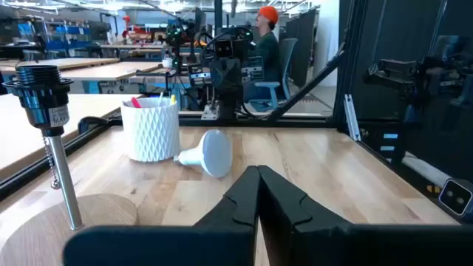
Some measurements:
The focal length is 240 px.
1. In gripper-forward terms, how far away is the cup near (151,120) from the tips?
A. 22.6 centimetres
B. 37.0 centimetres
B
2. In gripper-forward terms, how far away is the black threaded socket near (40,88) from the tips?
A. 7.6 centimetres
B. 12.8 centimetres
B
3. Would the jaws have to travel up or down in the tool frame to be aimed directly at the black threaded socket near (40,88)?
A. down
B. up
B
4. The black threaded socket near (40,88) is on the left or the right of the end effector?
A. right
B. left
B
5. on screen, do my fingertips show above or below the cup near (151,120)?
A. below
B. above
A
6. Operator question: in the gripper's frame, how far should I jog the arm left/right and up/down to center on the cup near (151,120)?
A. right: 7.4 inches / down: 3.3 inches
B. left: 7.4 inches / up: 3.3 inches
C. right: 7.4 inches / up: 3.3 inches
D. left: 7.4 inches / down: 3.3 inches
D
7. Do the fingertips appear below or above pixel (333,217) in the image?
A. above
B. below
A
